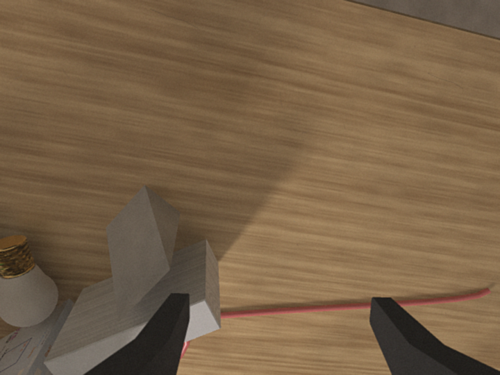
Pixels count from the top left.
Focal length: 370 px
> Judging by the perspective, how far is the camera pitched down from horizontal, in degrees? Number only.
69
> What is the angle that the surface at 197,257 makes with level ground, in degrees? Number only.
90
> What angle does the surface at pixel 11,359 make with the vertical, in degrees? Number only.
0
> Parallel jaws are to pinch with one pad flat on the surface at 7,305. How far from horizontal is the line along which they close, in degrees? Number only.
64
